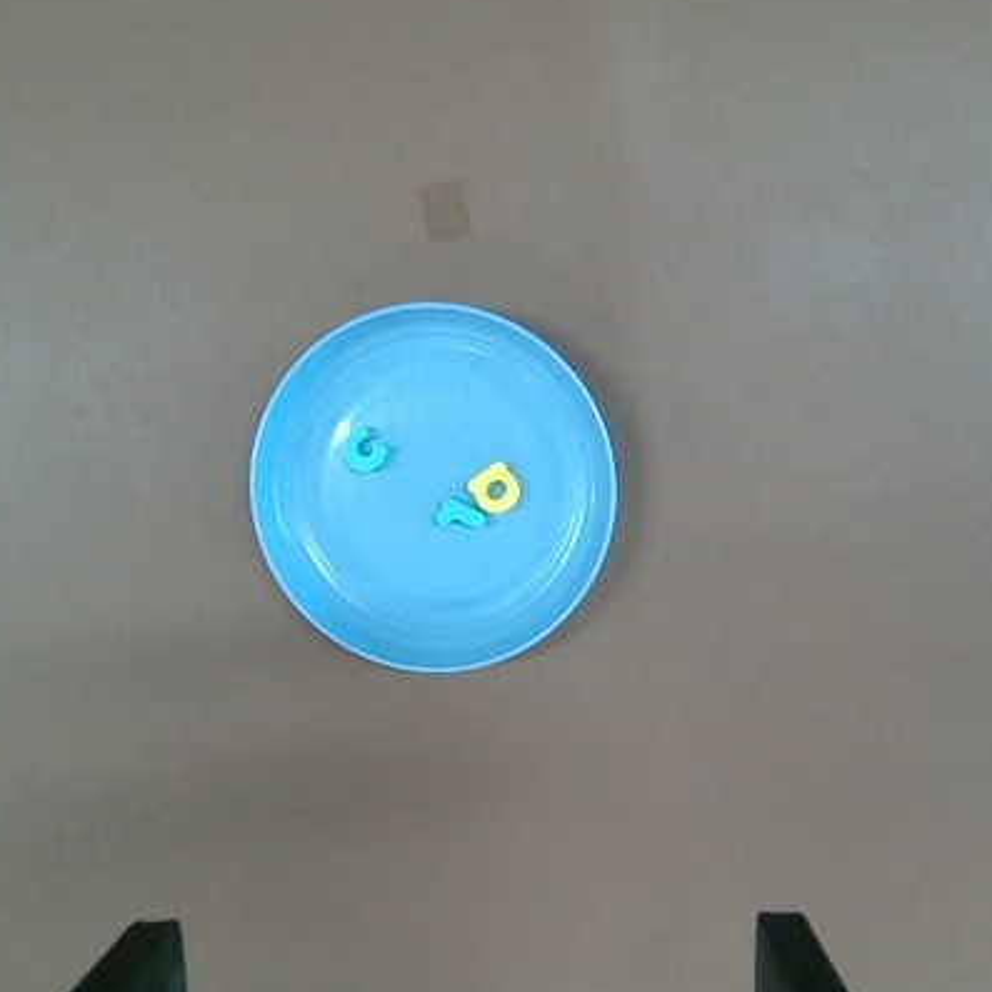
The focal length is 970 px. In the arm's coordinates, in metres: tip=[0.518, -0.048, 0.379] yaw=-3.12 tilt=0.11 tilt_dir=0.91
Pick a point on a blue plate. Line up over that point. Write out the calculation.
Blue plate: pixel (416, 398)
Going straight down, the gripper lands at: (565, 570)
Gap right in the image ≈ -0.081 m
Gap up in the image ≈ 0.095 m
Image right, in the arm's axes = (cos(yaw), sin(yaw)) = (cos(-3.12), sin(-3.12)) = (-1.000, -0.022)
Image up, in the arm's axes = (-sin(yaw), cos(yaw)) = (0.022, -1.000)
Move = gap right · image right + gap up · image up = -0.081 · (-1.000, -0.022) + 0.095 · (0.022, -1.000) = (0.083, -0.093) m
New position = tip + move = (0.518, -0.048) + (0.083, -0.093) = (0.601, -0.141) m
Length of the move = √(0.083² + (-0.093)²) = 0.125 m
Lined up to begin with (within 0.02 m)? 0.125 ≥ 0.02, so no
